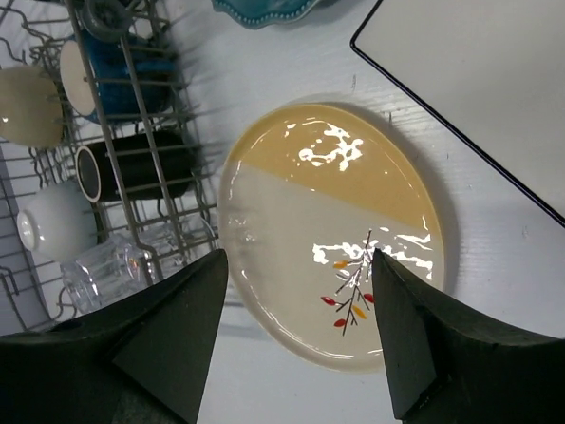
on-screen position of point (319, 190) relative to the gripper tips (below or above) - above
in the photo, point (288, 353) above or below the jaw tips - below
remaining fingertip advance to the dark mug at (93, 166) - 14.6 centimeters
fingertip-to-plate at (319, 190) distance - 13.1 centimeters
